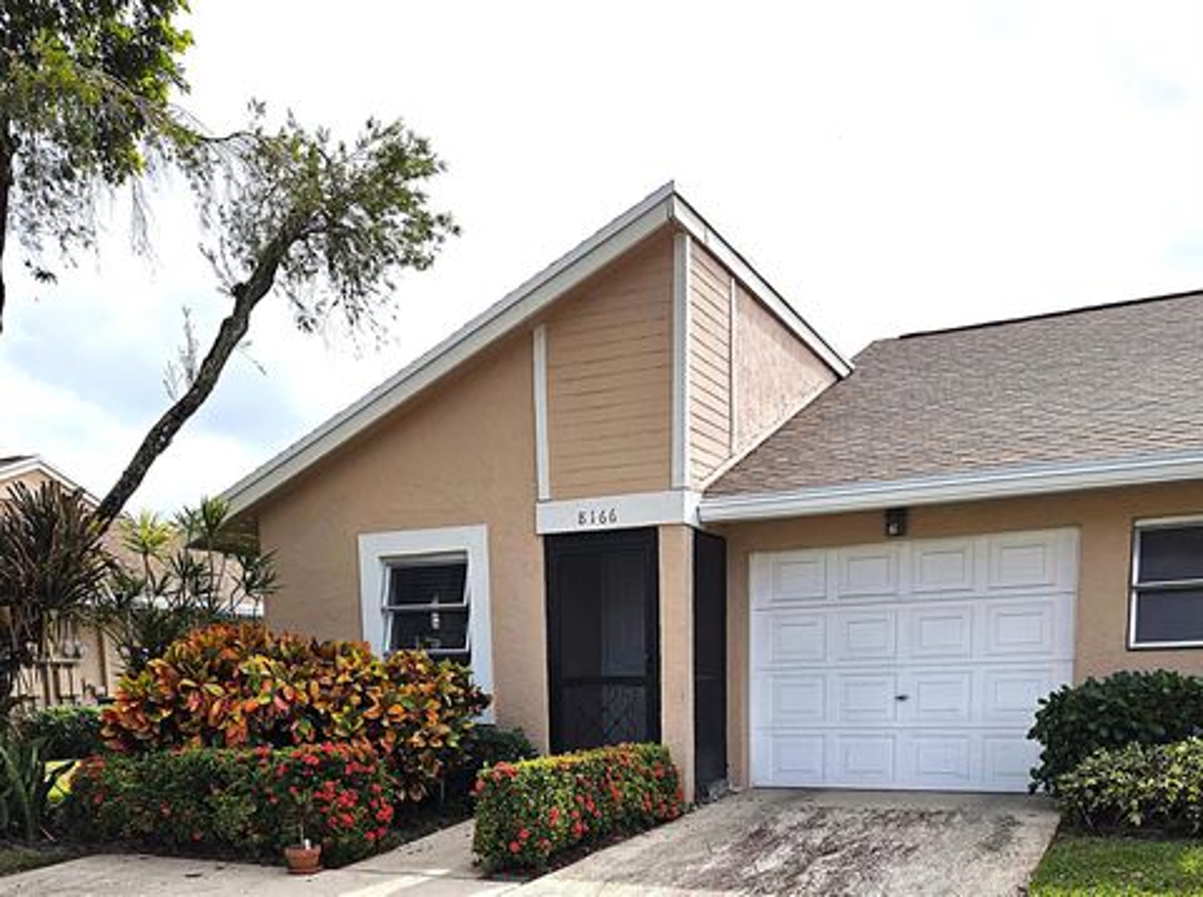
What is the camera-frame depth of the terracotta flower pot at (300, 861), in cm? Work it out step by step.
Edge pixels: (284, 859), (321, 859)
Real size parallel to the image plane ≈ 26.6 cm
Apparent size = 321 - 284 = 37 px
Focal length ≈ 960 px
Depth = focal length × real size / apparent size = 960 × 26.6 / 37 = 690.2 cm
